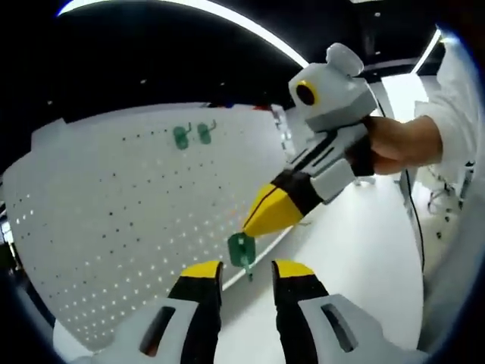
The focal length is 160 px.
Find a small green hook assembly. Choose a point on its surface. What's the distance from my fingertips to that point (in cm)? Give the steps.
Where the fingertips would meet: at (241, 247), depth: about 12.4 cm
Small green hook assembly: at (241, 249), depth: about 13.2 cm
Ahead = object depth - fingertip depth = 13.2 - 12.4 = 0.8 cm
Right of the fingertips: about 0.0 cm
Down from the fingertips: about 0.5 cm
Straight-line distance = sqrt(ahead^2 + right^2 + down^2) = sqrt(0.8^2 + 0.0^2 + 0.5^2) = 0.9 cm
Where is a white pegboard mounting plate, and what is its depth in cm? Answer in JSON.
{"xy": [114, 227], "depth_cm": 17.4}
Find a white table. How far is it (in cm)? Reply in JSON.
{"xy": [356, 273], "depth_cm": 20.9}
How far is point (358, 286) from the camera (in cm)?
18.0
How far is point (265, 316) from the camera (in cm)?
19.8
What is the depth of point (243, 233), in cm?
13.4
